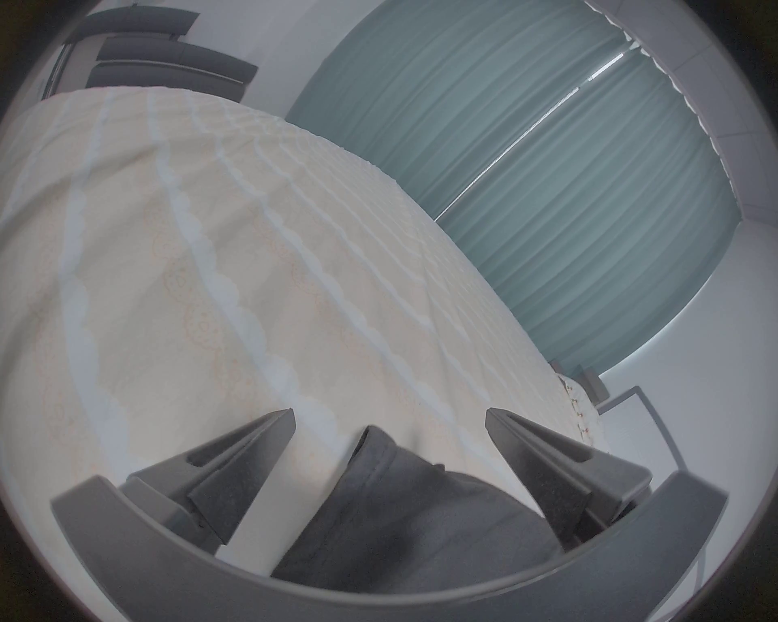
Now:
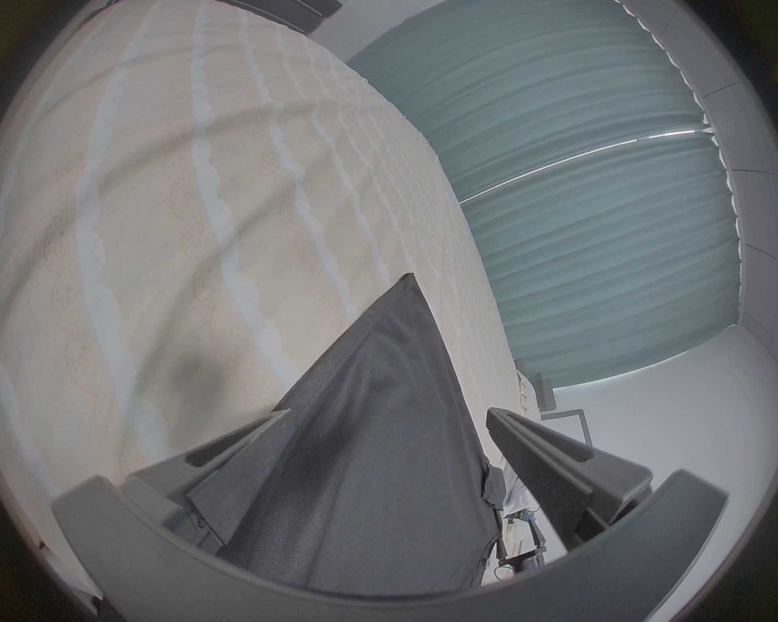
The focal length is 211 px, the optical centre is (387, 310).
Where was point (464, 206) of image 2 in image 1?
[443, 218]
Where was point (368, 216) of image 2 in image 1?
[230, 277]
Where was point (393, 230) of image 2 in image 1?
[307, 282]
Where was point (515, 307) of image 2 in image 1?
[531, 306]
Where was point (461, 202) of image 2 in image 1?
[438, 215]
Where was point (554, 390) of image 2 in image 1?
[601, 376]
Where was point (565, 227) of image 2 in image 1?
[552, 203]
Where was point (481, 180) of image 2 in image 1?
[449, 188]
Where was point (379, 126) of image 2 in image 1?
[295, 152]
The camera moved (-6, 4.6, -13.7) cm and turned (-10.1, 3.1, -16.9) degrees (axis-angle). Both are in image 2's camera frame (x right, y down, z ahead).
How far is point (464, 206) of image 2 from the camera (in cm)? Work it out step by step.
Same point in image 1: (443, 218)
Lens distortion: too large to triangulate
Depth ≈ 131.6 cm
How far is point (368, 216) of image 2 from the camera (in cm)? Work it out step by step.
Same point in image 1: (230, 277)
Lens distortion: too large to triangulate
Depth ≈ 22.7 cm
